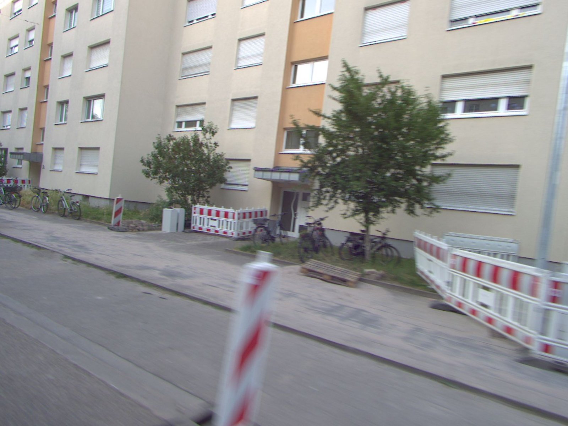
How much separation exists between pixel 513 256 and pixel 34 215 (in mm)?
17289

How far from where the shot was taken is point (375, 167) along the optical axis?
27.4 ft

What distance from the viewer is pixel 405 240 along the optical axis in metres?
11.7

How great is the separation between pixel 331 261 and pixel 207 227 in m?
6.24

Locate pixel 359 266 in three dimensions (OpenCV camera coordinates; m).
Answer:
(1.94, 1.32, 8.92)

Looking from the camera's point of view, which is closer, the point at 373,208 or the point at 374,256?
the point at 373,208

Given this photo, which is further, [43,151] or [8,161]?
[8,161]

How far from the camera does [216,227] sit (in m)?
14.7

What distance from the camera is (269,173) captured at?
13.8m

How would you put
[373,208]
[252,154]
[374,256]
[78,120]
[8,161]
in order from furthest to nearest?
[8,161] > [78,120] > [252,154] > [374,256] > [373,208]

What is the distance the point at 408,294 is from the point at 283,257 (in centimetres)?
348

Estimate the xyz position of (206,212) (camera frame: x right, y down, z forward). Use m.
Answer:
(-3.02, 0.00, 13.74)

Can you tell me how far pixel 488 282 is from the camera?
5.19 meters

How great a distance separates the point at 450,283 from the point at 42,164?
2542 cm

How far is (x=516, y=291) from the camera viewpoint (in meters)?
4.61

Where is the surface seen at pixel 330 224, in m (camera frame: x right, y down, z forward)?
(1.78, 0.44, 13.35)

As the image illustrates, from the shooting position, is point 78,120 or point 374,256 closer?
point 374,256

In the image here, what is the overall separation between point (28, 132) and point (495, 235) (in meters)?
28.6

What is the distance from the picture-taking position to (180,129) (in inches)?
760

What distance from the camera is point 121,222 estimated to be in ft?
41.9

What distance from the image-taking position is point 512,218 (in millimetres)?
9925

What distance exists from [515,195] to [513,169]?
2.46 ft

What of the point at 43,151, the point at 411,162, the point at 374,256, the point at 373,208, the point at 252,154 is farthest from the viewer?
the point at 43,151
